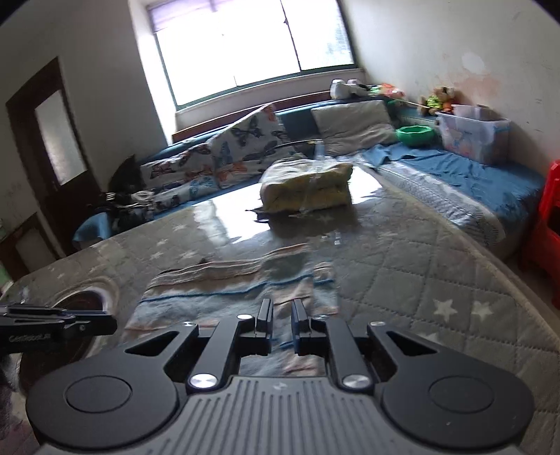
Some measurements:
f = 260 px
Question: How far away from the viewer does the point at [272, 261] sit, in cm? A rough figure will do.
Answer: about 24 cm

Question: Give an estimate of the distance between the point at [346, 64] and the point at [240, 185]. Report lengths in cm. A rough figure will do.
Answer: about 200 cm

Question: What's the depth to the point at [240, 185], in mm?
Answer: about 1670 mm

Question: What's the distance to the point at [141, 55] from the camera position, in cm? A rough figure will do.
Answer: about 150 cm

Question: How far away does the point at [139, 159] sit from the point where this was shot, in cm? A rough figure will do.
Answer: about 188 cm

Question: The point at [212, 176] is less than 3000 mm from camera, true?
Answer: yes

